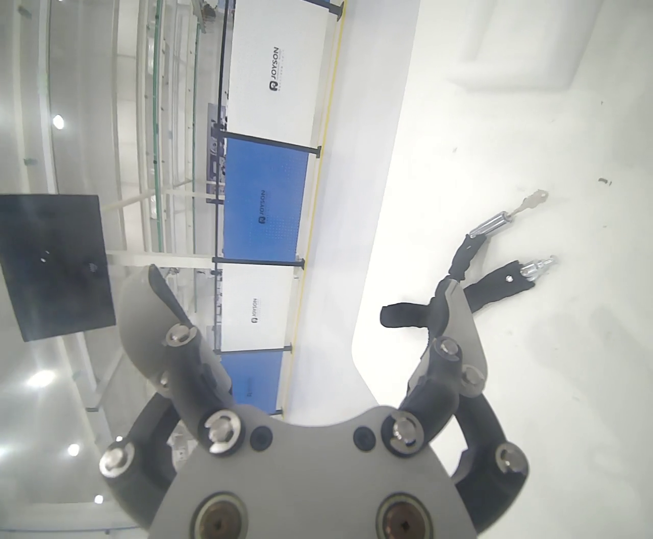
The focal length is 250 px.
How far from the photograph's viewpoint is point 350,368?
1.95m

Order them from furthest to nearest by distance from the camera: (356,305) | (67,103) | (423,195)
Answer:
(67,103) > (356,305) > (423,195)

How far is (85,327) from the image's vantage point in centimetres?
296.8

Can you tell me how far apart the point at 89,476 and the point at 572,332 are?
7.62 meters

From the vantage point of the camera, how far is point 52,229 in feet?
7.62

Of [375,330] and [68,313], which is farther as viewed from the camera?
[68,313]

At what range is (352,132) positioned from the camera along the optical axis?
6.932 feet

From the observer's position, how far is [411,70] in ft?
1.55

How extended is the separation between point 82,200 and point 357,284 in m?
2.92

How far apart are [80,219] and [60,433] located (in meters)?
4.38

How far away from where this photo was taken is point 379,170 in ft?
5.60

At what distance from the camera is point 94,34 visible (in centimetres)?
345.6

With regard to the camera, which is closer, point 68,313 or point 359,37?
point 359,37

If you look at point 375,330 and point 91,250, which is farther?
point 91,250

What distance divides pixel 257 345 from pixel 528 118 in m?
3.79

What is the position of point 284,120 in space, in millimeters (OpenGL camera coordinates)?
(-349, 1654, -2656)

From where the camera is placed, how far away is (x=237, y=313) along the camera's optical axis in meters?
3.37

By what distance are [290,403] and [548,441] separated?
4047 millimetres

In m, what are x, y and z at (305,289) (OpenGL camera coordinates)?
(-0.140, -0.260, -3.254)

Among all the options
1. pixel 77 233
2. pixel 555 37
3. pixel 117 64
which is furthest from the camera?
pixel 117 64

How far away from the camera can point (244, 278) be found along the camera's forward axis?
10.547ft

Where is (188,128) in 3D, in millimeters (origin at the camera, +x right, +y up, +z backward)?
(-2849, 3150, -5276)

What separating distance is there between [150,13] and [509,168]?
22.869 feet
